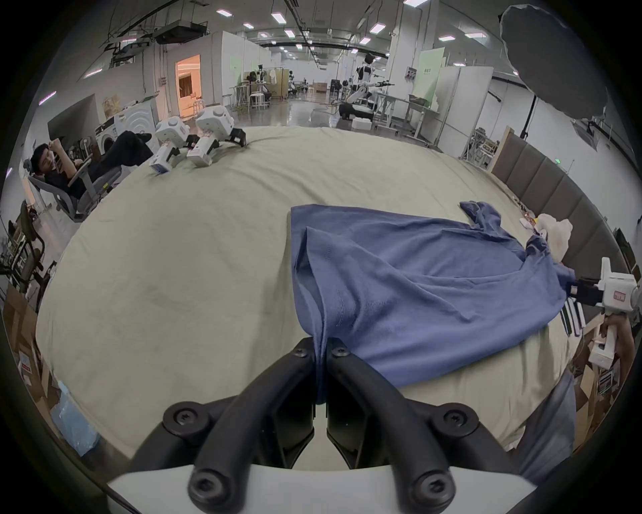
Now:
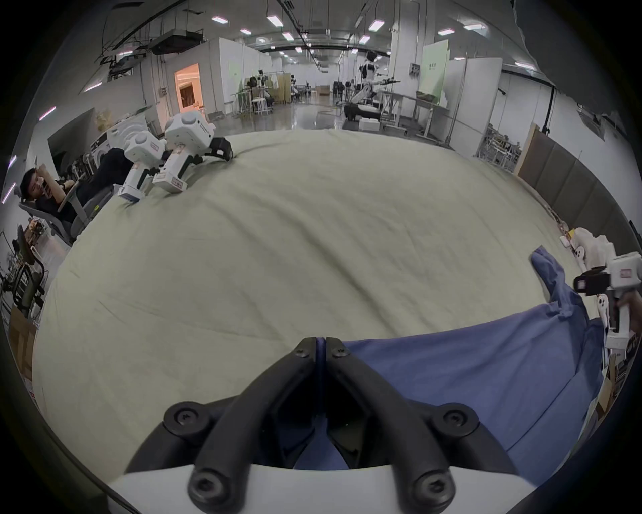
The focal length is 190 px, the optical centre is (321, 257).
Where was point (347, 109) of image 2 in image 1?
[342, 108]
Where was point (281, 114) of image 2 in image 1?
[277, 110]
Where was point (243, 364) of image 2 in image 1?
[271, 251]
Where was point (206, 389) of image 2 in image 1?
[244, 266]
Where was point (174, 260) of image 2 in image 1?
[214, 204]
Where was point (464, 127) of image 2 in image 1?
[452, 130]
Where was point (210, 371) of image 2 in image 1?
[248, 256]
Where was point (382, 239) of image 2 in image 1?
[359, 197]
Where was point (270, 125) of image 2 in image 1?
[266, 120]
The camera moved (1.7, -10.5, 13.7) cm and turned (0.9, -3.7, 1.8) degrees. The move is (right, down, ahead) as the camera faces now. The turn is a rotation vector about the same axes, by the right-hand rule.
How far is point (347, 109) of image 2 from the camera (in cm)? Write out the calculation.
Same point in image 1: (342, 108)
Lens distortion: too large to triangulate
Depth ≈ 288.9 cm
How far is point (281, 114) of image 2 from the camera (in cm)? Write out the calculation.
Same point in image 1: (277, 110)
Lens distortion: too large to triangulate
Depth ≈ 365.0 cm
